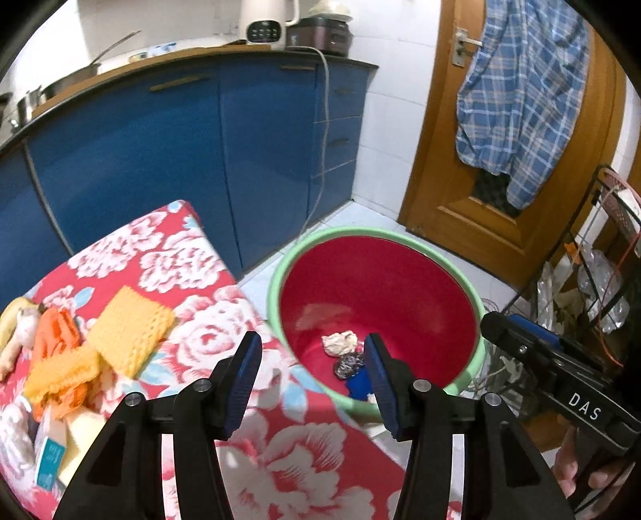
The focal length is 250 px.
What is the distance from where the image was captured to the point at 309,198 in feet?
3.33

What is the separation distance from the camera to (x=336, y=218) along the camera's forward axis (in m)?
1.24

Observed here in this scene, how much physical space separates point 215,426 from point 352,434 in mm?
123

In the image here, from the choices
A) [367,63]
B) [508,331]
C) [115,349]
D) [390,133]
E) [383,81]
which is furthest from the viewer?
[390,133]

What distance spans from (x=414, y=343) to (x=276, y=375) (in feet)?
0.96

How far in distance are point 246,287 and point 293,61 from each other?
2.648ft

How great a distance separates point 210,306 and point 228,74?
22.50 inches

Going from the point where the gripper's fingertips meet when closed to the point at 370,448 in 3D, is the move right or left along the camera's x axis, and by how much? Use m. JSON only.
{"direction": "right", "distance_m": 0.040}

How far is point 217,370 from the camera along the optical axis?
0.09 meters

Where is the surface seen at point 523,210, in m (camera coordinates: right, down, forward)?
(0.884, -0.271, 0.748)

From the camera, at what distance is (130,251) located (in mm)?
262

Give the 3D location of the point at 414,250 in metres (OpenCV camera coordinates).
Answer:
(0.138, -0.032, 0.324)

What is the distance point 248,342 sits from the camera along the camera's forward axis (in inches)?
4.25

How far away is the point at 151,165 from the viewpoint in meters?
0.42

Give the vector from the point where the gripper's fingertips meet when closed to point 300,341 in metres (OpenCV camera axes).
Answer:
(-0.024, 0.080, 0.278)

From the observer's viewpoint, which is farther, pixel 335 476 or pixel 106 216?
pixel 106 216

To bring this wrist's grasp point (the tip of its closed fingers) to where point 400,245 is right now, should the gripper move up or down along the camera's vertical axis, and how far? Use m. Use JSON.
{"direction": "up", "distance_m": 0.074}

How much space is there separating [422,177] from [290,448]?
1.11m

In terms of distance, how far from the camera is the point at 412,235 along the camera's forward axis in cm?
119.4

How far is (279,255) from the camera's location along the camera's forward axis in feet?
3.37

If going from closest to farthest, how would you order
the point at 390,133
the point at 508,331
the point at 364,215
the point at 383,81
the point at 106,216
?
the point at 508,331, the point at 106,216, the point at 383,81, the point at 390,133, the point at 364,215

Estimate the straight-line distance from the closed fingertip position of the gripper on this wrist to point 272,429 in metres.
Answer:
0.08

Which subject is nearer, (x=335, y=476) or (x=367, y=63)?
(x=335, y=476)

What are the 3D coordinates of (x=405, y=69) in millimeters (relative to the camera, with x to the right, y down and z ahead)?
(389, -878, 738)

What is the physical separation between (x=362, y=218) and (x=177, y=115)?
1.02 metres

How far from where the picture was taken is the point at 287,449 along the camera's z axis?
13.8 cm

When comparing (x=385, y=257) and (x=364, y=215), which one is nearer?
(x=385, y=257)
